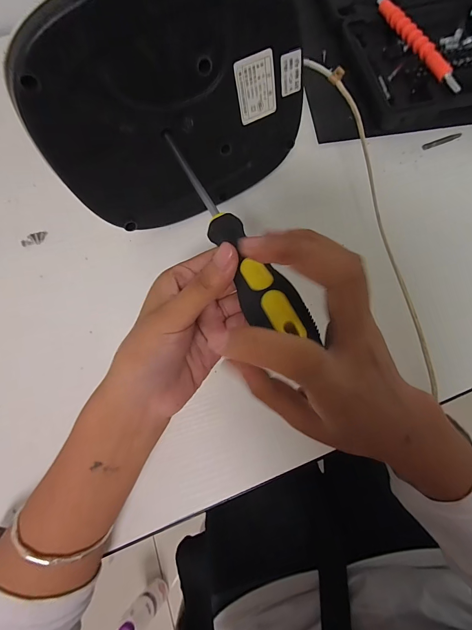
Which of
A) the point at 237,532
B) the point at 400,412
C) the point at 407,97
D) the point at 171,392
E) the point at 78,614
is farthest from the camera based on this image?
the point at 237,532

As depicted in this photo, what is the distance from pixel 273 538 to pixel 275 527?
0.012 m

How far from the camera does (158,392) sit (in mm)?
198

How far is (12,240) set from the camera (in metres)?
0.352

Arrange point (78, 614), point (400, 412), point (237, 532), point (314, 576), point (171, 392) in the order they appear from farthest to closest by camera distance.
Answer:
point (237, 532) → point (314, 576) → point (78, 614) → point (171, 392) → point (400, 412)

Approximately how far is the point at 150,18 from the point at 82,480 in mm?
287

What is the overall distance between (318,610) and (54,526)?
31.7 centimetres

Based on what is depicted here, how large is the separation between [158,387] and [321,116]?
0.365m

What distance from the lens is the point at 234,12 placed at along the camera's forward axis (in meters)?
0.209

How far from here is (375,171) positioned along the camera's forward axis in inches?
13.38

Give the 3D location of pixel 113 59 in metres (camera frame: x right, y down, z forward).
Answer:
(-0.080, -0.168, 0.203)

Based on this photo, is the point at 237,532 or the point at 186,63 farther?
the point at 237,532

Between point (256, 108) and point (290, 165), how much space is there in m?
0.096

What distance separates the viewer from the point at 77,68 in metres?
0.198

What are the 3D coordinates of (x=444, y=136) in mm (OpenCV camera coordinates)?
(238, -204, 341)

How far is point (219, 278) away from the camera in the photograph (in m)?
0.173

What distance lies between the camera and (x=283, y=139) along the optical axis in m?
0.307

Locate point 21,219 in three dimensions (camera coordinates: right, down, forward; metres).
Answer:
(-0.238, -0.108, 0.362)

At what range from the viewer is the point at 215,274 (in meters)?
0.173

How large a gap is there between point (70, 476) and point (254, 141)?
11.85 inches

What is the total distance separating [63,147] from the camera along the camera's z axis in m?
0.236

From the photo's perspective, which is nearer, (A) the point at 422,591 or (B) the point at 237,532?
(A) the point at 422,591

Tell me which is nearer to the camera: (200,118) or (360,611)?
(200,118)
